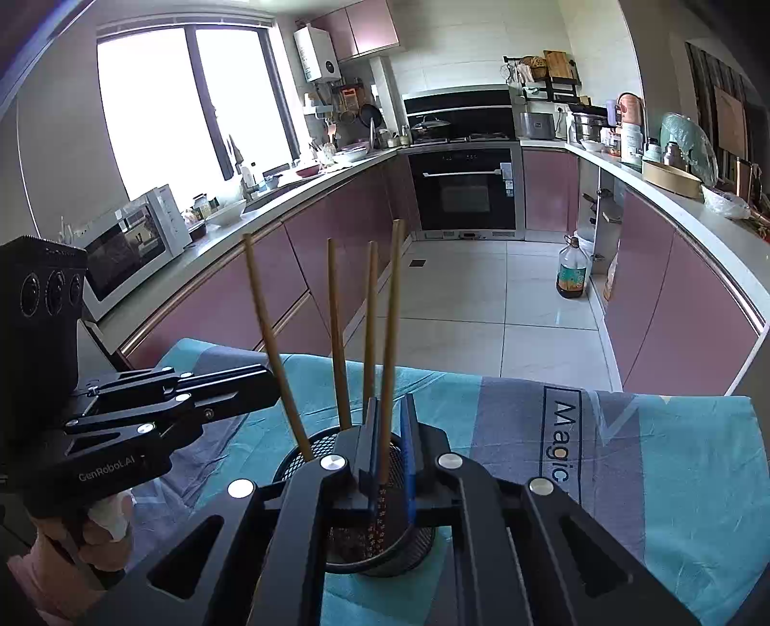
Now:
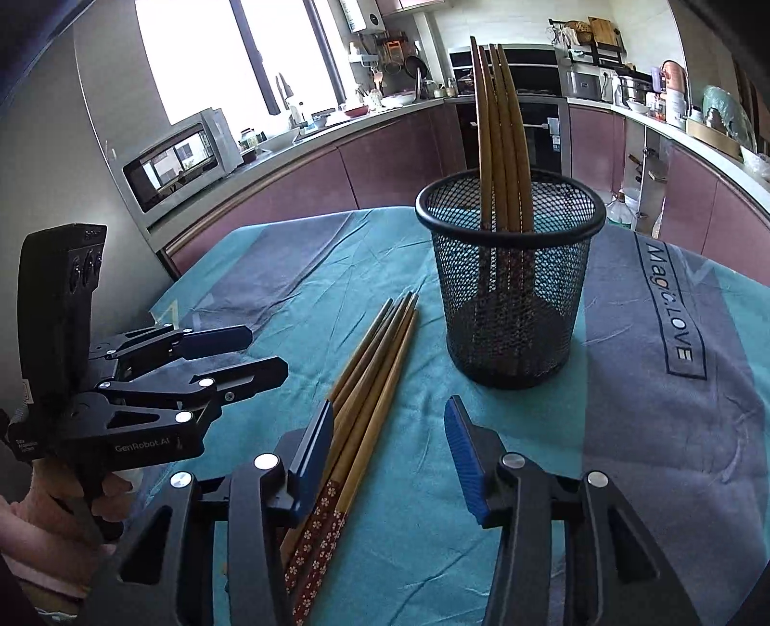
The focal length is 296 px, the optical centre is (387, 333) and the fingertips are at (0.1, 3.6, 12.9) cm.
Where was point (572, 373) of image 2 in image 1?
[431, 566]
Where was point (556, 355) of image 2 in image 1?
[418, 548]
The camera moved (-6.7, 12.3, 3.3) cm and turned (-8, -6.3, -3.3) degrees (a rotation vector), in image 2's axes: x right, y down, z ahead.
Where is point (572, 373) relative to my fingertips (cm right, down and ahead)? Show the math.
Match in image 1: (431, 566)
Lens distortion: too large to triangulate
Depth ≈ 15.0 cm
Right of the camera ≈ 11.0 cm
Down from the camera ≈ 2.4 cm
From the fingertips = (right, down, depth) - fingertips = (11.0, 2.4, 15.0) - (0.1, 3.6, 12.9) = (10.9, -1.2, 2.1) cm
Between the fingers? no
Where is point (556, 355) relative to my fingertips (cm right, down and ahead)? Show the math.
Match in image 1: (418, 548)
Lens distortion: too large to triangulate
Depth ≈ 14.3 cm
Right of the camera ≈ 9.2 cm
Down from the camera ≈ 1.2 cm
From the fingertips = (right, down, depth) - fingertips = (9.2, 1.2, 14.3) - (0.1, 3.6, 12.9) = (9.1, -2.4, 1.4) cm
Between the fingers? no
